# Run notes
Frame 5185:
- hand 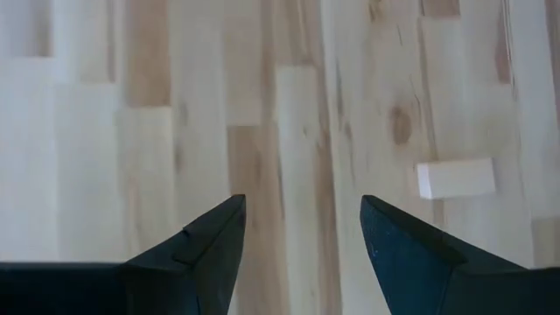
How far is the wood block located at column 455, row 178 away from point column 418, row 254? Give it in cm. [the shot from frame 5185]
20.3 cm
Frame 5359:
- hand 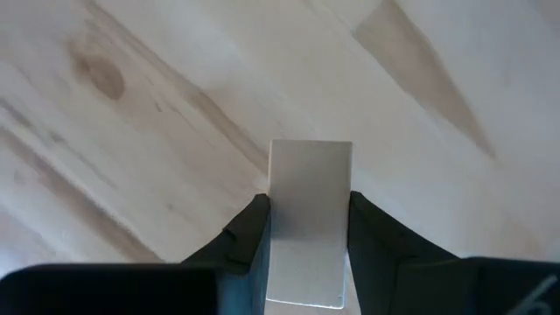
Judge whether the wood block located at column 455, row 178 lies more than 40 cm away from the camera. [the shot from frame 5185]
nope
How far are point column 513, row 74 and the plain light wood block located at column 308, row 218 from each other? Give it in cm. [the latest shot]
15.8 cm
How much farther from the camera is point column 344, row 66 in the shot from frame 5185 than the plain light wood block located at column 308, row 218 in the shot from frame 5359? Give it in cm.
14.7 cm
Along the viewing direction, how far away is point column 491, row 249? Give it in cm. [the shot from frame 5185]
25.4 cm
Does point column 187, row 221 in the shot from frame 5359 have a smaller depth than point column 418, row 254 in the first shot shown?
nope
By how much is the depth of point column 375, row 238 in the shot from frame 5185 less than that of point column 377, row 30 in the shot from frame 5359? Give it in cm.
6.7 cm
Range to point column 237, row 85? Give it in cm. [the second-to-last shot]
24.0 cm
